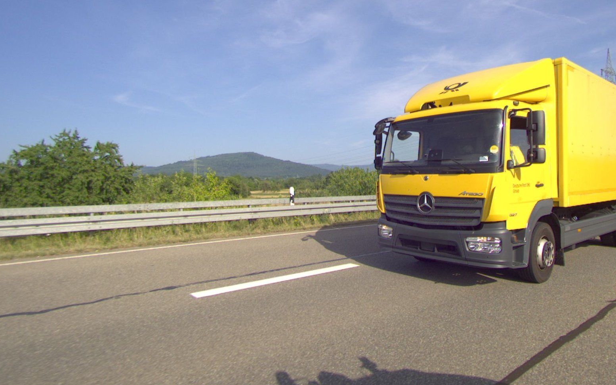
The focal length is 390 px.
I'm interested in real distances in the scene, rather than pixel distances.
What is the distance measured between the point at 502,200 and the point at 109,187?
3812 cm

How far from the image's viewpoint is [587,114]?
20.5ft

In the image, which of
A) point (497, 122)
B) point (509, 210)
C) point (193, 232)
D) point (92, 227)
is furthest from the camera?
point (193, 232)

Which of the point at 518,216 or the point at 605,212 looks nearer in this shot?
the point at 518,216

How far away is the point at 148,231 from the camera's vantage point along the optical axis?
9.86 meters

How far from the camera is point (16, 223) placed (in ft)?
26.7

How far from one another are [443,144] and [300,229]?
5.36 m

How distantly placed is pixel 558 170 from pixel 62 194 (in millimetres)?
40472

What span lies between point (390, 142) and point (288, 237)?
3947 mm

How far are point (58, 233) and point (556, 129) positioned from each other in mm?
9747

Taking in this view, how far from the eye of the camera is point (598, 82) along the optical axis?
6.62 metres

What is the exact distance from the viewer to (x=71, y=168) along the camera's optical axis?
4077 centimetres

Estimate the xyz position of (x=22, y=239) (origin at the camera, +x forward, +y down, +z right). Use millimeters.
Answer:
(8341, 907, -5739)

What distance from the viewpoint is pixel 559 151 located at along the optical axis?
5814 mm

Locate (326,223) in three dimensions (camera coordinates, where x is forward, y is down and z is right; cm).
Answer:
(1236, 94, 59)

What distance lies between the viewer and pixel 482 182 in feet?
17.3

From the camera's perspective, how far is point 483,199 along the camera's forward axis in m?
5.27

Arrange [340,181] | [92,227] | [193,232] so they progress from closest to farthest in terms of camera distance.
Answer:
[92,227], [193,232], [340,181]

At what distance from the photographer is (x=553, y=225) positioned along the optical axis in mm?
5767

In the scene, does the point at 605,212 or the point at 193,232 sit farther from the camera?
the point at 193,232

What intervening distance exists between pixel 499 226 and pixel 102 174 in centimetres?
4008

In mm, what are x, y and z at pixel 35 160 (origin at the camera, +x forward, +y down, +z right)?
(37754, -2909, -24971)

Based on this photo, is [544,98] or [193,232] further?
[193,232]
